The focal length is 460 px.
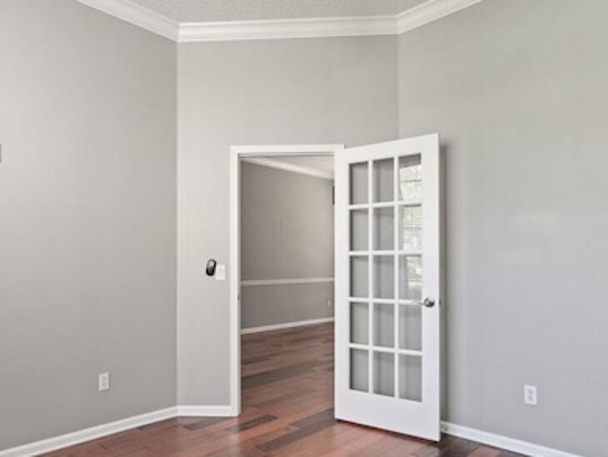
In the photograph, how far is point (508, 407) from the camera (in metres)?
3.14

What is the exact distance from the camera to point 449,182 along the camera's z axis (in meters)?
3.50

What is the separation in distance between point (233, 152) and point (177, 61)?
2.88ft

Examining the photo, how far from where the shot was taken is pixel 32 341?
275cm

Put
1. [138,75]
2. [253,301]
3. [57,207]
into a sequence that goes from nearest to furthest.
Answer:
[57,207]
[138,75]
[253,301]

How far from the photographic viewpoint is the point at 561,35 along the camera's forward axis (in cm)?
310

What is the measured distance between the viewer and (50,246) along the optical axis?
2.87 meters

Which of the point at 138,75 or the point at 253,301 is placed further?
the point at 253,301

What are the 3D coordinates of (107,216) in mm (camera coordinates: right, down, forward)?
(-1428, -81, 3183)

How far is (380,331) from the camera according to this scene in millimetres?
3525

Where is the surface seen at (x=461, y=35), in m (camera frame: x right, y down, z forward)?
(1.10, -1.37, 3.50)

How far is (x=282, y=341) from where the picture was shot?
22.1ft

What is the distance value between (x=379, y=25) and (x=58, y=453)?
12.6ft

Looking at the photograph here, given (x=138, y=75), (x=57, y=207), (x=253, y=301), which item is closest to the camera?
(x=57, y=207)

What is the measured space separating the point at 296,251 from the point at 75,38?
5556 mm

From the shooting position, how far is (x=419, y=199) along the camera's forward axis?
3.38 m

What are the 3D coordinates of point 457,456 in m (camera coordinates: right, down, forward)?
(0.94, 1.44, 2.98)

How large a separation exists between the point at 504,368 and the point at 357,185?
5.37 feet

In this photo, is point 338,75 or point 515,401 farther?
point 338,75

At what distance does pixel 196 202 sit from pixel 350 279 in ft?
4.49

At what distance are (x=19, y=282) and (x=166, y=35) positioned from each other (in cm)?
218

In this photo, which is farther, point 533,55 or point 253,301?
point 253,301

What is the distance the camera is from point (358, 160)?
3617 mm
